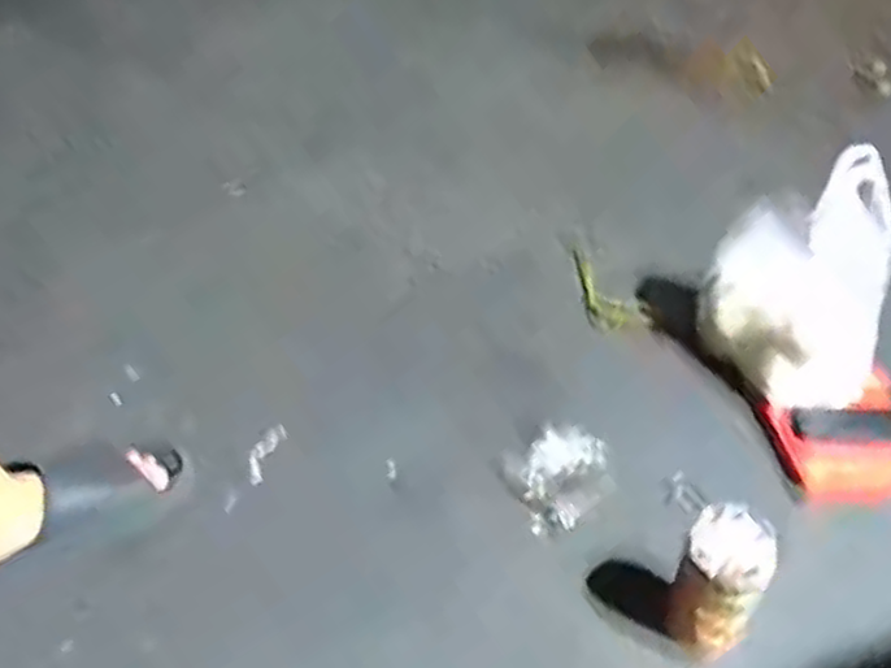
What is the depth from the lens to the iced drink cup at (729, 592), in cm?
89.9
